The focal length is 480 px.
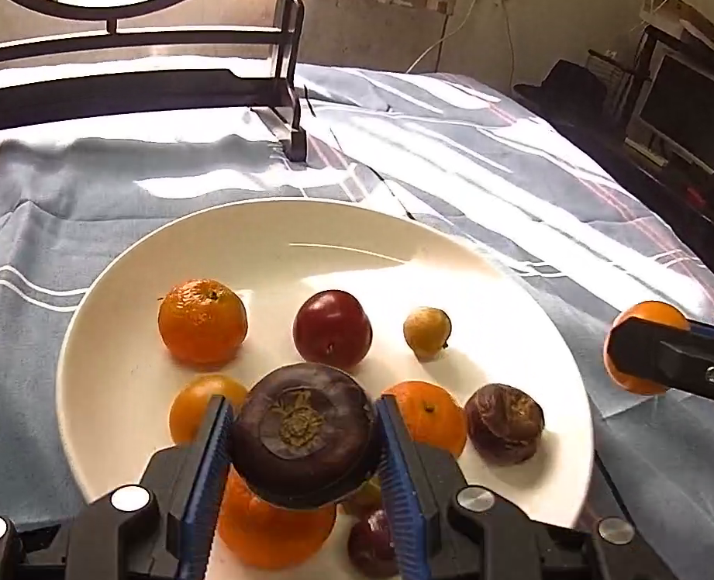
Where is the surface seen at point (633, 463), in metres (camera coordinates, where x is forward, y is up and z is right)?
(0.232, -0.099, 0.165)

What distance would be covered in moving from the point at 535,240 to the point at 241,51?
0.93m

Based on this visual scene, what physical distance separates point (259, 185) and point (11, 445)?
28.4 cm

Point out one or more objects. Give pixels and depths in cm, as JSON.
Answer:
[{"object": "dark purple fruit", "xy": [302, 438], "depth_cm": 10.4}, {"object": "small yellow fruit", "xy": [428, 331], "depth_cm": 25.2}, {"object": "wrinkled dark fruit", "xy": [505, 422], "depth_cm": 21.1}, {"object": "plate", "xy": [307, 241], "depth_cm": 30.0}, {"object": "red plum", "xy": [332, 328], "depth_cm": 22.4}]

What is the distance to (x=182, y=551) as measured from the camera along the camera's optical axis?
6.8 centimetres

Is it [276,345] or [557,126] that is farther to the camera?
[557,126]

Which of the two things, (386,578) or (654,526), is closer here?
(386,578)

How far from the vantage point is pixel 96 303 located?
0.20 meters

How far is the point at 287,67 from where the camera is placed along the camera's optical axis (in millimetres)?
430

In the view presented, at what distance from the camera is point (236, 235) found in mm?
281

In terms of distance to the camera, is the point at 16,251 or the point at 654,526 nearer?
the point at 654,526

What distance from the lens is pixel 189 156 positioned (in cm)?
40.2

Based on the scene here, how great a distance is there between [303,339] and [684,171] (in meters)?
1.33

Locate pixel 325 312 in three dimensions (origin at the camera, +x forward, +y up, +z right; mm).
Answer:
(225, -10, -15)

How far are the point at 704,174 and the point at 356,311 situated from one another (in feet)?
4.73

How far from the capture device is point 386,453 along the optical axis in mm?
104

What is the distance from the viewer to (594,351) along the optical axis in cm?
30.1

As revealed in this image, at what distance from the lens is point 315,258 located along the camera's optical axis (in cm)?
29.8
